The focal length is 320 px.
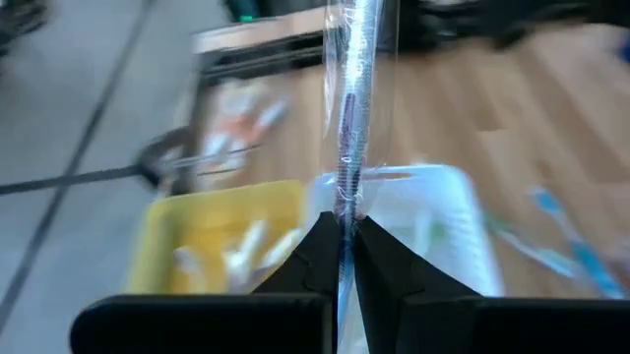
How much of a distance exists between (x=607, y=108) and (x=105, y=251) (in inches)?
68.62

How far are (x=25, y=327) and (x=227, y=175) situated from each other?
151.5 centimetres

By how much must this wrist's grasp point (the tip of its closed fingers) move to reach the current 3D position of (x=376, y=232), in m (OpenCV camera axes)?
(0.007, -0.004, -0.020)

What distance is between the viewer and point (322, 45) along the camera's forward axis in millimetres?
558

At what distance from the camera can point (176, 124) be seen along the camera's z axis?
1.618 ft

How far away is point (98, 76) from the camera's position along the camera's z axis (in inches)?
90.81

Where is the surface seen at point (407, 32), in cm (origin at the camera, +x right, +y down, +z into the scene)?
(14.7, -24.1, 51.9)

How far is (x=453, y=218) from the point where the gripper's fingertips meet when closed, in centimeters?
24.1

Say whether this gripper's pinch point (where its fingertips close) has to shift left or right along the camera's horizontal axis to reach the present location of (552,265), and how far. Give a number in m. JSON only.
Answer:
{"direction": "right", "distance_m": 0.225}

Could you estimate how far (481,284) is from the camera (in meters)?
0.252

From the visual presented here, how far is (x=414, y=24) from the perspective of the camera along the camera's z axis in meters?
0.513

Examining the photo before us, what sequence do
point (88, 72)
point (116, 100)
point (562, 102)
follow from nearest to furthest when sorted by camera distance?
point (562, 102)
point (116, 100)
point (88, 72)

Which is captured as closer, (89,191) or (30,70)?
(89,191)

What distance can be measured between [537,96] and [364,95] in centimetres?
44.6

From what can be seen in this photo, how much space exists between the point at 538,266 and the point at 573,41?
37.7cm

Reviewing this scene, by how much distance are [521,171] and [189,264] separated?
409 mm

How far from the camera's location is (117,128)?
1934 mm

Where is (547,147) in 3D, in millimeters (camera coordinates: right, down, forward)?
(284, -39, 388)

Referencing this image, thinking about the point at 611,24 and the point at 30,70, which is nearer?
the point at 611,24

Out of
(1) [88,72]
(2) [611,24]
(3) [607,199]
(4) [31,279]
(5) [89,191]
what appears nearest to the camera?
(3) [607,199]

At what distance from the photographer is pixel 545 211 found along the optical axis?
13.61 inches

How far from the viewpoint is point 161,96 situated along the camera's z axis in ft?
6.638

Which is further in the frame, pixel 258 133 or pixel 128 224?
pixel 128 224

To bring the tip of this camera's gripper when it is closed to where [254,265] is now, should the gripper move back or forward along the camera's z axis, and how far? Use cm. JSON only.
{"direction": "forward", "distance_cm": 24.1}

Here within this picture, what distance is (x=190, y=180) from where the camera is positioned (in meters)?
0.432

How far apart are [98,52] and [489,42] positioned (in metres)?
2.932

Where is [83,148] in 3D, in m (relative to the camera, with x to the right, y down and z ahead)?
(-1.399, -0.184, 1.887)
